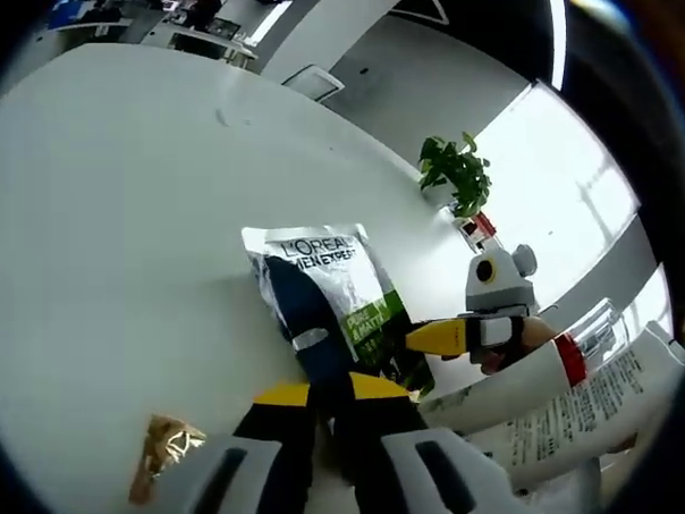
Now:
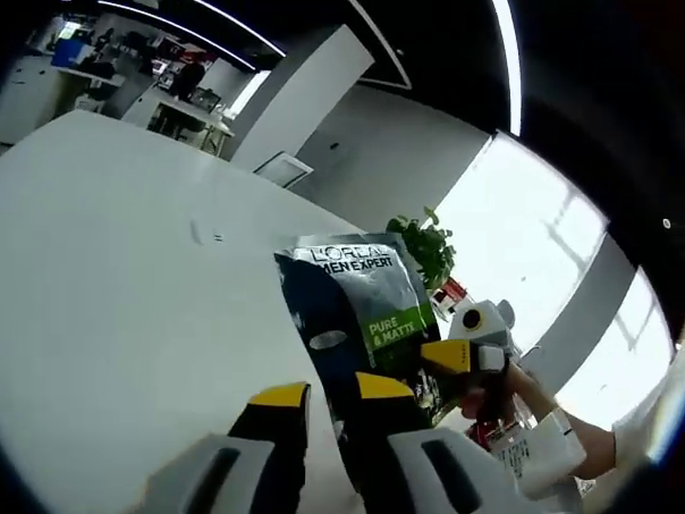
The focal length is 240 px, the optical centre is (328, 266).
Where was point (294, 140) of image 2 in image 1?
[324, 60]
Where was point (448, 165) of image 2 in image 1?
[484, 102]
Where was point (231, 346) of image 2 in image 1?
[257, 222]
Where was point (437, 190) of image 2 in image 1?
[473, 124]
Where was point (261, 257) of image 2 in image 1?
[293, 147]
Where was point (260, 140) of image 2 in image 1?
[285, 63]
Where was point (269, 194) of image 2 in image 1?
[299, 102]
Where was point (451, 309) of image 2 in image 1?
[480, 244]
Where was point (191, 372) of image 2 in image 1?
[200, 248]
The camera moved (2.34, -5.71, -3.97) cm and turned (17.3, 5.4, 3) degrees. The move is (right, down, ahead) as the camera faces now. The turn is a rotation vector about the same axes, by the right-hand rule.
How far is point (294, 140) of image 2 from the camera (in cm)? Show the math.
In image 1: (324, 60)
Lens distortion: too large to triangulate
Estimated depth ≈ 255.6 cm
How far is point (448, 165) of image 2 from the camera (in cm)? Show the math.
In image 1: (484, 102)
Lens distortion: too large to triangulate
Estimated depth ≈ 225.6 cm
